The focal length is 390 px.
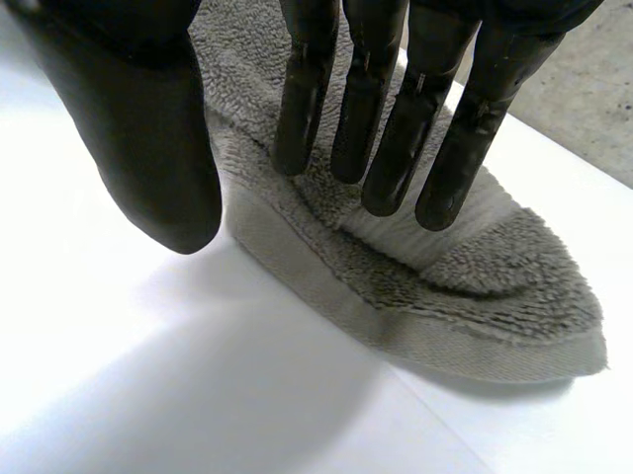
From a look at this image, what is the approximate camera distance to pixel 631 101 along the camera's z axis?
0.49m

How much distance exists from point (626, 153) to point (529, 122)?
0.12 m

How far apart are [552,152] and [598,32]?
153 mm

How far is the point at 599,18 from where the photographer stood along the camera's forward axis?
0.48 m

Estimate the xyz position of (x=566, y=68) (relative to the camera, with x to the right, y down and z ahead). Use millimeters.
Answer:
(341, -223, 519)

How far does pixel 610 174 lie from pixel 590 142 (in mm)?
50

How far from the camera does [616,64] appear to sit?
48.6 cm

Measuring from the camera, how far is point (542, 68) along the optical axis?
21.03 inches

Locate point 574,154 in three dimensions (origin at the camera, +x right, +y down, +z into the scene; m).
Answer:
(0.364, -0.111, 0.538)

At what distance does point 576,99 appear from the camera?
0.52m

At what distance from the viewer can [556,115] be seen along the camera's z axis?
0.54 meters

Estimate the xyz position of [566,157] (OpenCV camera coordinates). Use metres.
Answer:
(0.344, -0.104, 0.525)

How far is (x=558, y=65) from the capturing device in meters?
0.52

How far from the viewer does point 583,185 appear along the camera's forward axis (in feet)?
1.59

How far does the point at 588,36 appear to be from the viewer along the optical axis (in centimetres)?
49.5
